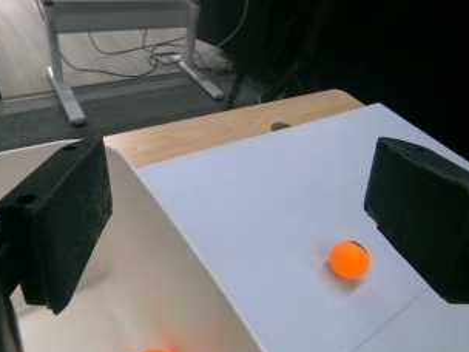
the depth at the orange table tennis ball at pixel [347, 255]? 13.4 inches
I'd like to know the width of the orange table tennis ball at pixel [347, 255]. 1.6 inches
